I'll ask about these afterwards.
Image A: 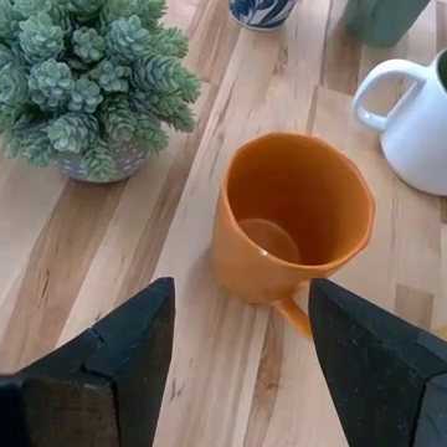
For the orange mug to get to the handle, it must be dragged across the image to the right.
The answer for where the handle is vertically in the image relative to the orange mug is up.
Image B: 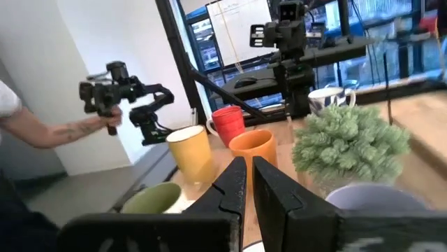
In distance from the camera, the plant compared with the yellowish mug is closer.
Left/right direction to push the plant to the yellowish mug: left.
